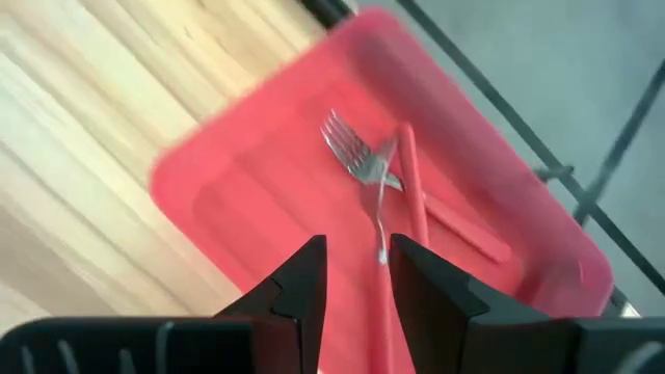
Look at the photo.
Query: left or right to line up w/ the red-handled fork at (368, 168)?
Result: right
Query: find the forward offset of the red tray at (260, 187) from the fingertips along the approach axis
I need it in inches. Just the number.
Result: 5
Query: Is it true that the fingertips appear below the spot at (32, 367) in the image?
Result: no
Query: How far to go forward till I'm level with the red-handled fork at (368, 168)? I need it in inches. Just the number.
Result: 6
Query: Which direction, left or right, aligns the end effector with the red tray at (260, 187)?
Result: left
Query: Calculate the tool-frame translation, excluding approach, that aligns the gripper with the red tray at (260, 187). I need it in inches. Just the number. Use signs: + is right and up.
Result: (-2, -1)
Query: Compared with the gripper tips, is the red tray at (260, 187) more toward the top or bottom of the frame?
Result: top
